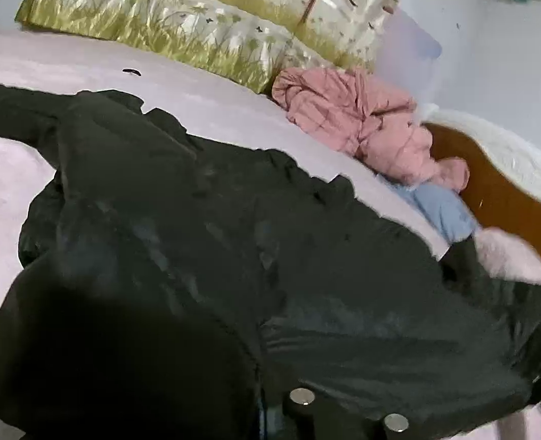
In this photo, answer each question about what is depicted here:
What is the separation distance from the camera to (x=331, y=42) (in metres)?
1.298

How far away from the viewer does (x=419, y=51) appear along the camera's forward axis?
1433 mm

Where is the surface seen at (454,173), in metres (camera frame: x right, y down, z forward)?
(0.785, -0.212, 1.155)

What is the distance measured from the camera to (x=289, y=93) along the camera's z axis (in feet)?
4.095

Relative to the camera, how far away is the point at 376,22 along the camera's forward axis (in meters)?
1.286

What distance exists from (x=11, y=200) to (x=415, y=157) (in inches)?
44.97

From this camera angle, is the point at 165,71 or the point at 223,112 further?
the point at 165,71

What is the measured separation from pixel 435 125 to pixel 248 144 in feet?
4.492

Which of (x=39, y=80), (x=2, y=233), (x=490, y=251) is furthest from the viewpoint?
(x=490, y=251)

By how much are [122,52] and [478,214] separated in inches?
59.98

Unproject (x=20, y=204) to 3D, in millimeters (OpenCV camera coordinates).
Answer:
(-177, -17, 172)

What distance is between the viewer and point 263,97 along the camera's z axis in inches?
50.79

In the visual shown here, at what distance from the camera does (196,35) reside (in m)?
1.156

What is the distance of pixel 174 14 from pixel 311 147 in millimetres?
849

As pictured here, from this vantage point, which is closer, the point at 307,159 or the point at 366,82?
the point at 307,159

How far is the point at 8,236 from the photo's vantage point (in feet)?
0.479

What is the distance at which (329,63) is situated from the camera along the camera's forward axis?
1.363m

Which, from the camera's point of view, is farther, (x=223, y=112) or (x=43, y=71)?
(x=223, y=112)

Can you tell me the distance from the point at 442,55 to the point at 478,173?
797 mm

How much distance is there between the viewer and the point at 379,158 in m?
1.071

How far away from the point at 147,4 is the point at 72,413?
1.424 meters

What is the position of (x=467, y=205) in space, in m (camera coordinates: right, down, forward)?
(0.895, -0.091, 1.216)

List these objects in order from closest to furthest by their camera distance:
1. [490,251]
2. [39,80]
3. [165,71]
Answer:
1. [39,80]
2. [490,251]
3. [165,71]
